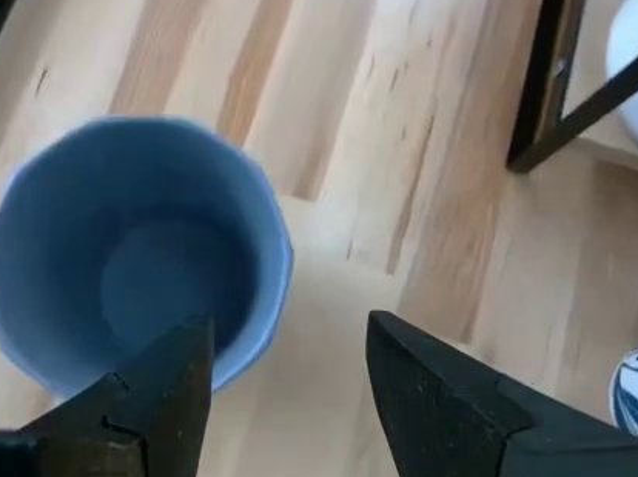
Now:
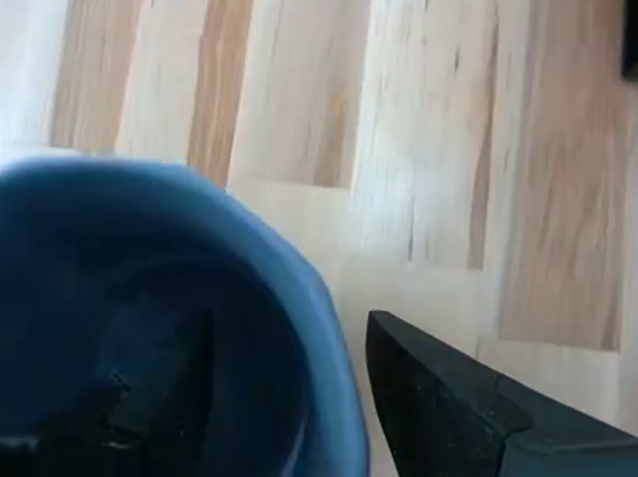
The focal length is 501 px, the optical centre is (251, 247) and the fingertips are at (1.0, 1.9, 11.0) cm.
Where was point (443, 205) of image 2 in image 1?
[375, 229]
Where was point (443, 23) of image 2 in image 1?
[398, 107]
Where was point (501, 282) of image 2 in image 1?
[405, 286]
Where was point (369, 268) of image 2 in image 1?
[319, 259]
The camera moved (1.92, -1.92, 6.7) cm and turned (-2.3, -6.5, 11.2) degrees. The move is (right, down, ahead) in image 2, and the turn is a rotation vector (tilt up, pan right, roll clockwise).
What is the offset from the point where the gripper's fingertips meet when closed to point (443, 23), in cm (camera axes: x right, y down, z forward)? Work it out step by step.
Match in image 1: (398, 107)
Lens distortion: small
Corrected for the turn = (398, 107) rotated by (2.3, 6.5, -11.2) degrees = (430, 46)
Disparity in y = 46 − 23 = 23 px
Pixels from centre = 46 − 247 = -201 px
Depth = (focal length × move down − pixels from centre × move ahead) ÷ disparity = (501 × (-1.92) − (-201) × 6.7) ÷ 23 = (-961.92 − (-1346.7)) ÷ 23 = 384.78 ÷ 23 = 16.7 cm
Right of the camera = (x − centre x) × depth ÷ focal length = (443 − 251) × 16.7 ÷ 501 = 6.4 cm
Down from the camera = (y − centre y) × depth ÷ focal length = (23 − 247) × 16.7 ÷ 501 = -7.5 cm
From the fingertips = (right, down, depth) − fingertips = (6.4, -7.5, 16.7) − (1.0, 1.9, 11.0) = (5.4, -9.4, 5.7) cm
Between the fingers? no
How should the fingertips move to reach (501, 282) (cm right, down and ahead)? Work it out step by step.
Match in image 1: (405, 286)
Lens distortion: small
Corrected for the turn = (405, 286) rotated by (2.3, 6.5, -11.2) degrees = (472, 230)
Disparity in y = 230 − 282 = -52 px
Pixels from centre = 230 − 247 = -17 px
Depth = (focal length × move down − pixels from centre × move ahead) ÷ disparity = (501 × (-1.92) − (-17) × 6.7) ÷ (-52) = (-961.92 − (-113.9)) ÷ (-52) = -848.02 ÷ (-52) = 16.3 cm
Right of the camera = (x − centre x) × depth ÷ focal length = (501 − 251) × 16.3 ÷ 501 = 8.1 cm
Down from the camera = (y − centre y) × depth ÷ focal length = (282 − 247) × 16.3 ÷ 501 = 1.1 cm
From the fingertips = (right, down, depth) − fingertips = (8.1, 1.1, 16.3) − (1.0, 1.9, 11.0) = (7.1, -0.8, 5.3) cm
Between the fingers? no
